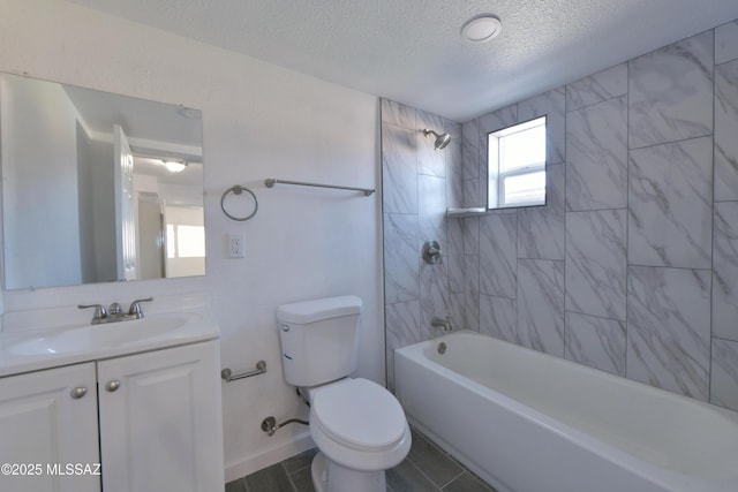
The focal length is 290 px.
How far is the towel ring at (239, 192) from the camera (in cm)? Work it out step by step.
Edge pixels: (220, 204), (258, 204)
Actual span ≈ 19.8 cm
Span in pixels = 258 − 220 = 38 px
Distance = focal length × actual span / span in pixels = 290 × 19.8 / 38 = 151.1 cm
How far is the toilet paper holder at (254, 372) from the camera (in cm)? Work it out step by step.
Edge pixels: (221, 376), (266, 366)
Actual span ≈ 24.0 cm
Span in pixels = √((266 − 221)² + (376 − 366)²) = 46 px
Distance = focal length × actual span / span in pixels = 290 × 24.0 / 46 = 151.3 cm
